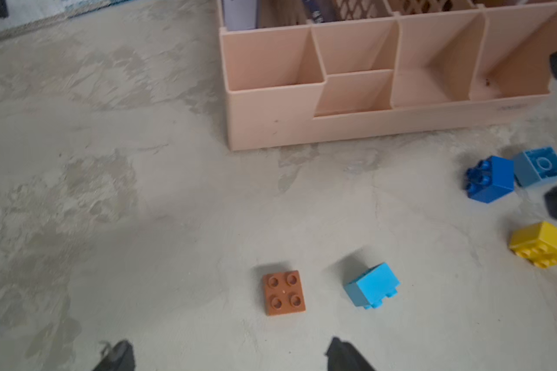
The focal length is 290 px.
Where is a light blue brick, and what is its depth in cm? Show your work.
Position in the image: (372, 285)
Opposite edges: (352, 302), (394, 275)
Span in pixels = √((394 − 352)² + (302 − 275)²) = 50 px
Physical span ≈ 4.0 cm
Distance from the camera = focal length × physical span / span in pixels = 290 × 4.0 / 50 = 23.2 cm
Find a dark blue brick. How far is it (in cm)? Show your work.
Position in the image: (488, 178)
Opposite edges: (489, 157), (489, 202)
Span in pixels = 202 − 157 = 45 px
Physical span ≈ 4.1 cm
Distance from the camera = focal length × physical span / span in pixels = 290 × 4.1 / 45 = 26.4 cm
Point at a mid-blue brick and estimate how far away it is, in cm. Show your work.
Position in the image: (542, 167)
Opposite edges: (536, 149), (543, 180)
Span in pixels = √((543 − 536)² + (180 − 149)²) = 32 px
Physical span ≈ 3.0 cm
Distance from the camera = focal length × physical span / span in pixels = 290 × 3.0 / 32 = 27.2 cm
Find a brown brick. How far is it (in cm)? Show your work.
Position in the image: (284, 292)
Opposite edges: (264, 296), (302, 290)
Span in pixels = √((302 − 264)² + (296 − 290)²) = 38 px
Physical span ≈ 3.2 cm
Distance from the camera = focal length × physical span / span in pixels = 290 × 3.2 / 38 = 24.4 cm
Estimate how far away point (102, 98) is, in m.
0.345
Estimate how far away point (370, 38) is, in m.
0.258
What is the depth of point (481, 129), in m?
0.321
